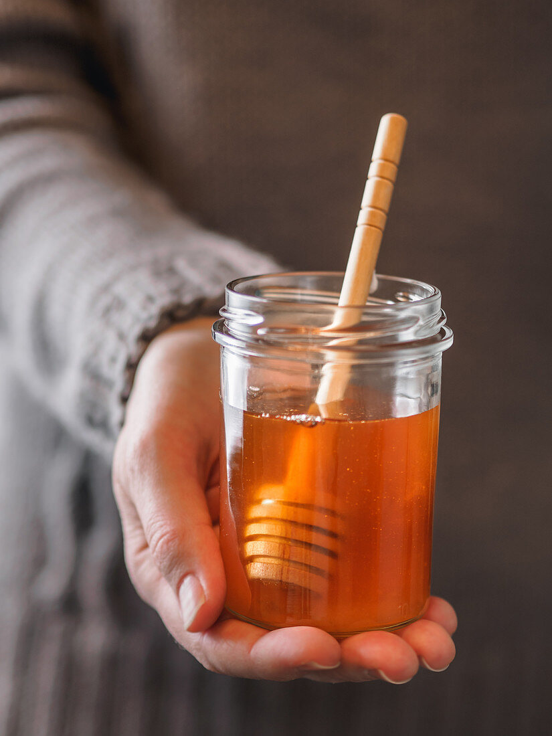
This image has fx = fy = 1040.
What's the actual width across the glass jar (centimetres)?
6.5 centimeters
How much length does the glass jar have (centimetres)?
10.9 centimeters
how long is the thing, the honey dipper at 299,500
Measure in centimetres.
14.5 centimeters
